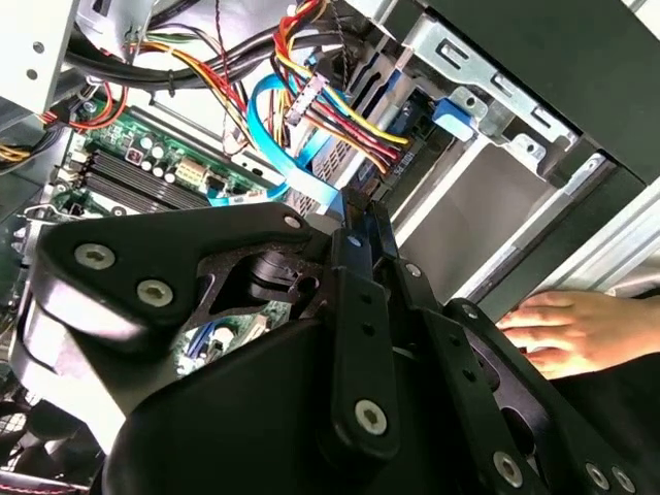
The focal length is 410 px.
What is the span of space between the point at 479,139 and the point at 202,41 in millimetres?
194

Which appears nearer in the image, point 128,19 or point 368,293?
point 368,293

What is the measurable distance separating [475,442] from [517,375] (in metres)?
0.040

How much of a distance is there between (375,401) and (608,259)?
0.448 m

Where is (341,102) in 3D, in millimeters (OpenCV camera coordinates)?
(5, -53, 150)

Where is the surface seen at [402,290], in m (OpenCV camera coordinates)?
(0.021, 0.013, 0.116)

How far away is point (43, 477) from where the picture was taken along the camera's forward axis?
29.4 cm

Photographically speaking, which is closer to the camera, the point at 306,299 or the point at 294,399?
the point at 294,399

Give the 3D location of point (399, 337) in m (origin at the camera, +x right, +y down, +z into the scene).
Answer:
(0.019, 0.024, 0.107)

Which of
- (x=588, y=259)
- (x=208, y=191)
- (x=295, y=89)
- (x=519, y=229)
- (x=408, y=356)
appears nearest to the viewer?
(x=408, y=356)

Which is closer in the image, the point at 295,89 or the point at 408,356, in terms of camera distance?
the point at 408,356

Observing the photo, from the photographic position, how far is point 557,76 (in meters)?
0.142

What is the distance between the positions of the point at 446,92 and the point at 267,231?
0.101 m

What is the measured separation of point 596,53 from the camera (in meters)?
0.139

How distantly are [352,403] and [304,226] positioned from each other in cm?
6.2

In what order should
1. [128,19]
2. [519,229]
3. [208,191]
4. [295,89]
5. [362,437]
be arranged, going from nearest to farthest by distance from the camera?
[362,437] < [295,89] < [519,229] < [128,19] < [208,191]

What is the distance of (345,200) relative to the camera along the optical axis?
151 millimetres

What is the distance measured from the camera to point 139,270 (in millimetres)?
72

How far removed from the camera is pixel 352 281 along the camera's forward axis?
98 millimetres

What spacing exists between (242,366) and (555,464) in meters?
0.068

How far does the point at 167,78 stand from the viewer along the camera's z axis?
0.775 ft

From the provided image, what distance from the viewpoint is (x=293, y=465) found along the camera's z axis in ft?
0.197

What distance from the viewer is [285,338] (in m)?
0.082
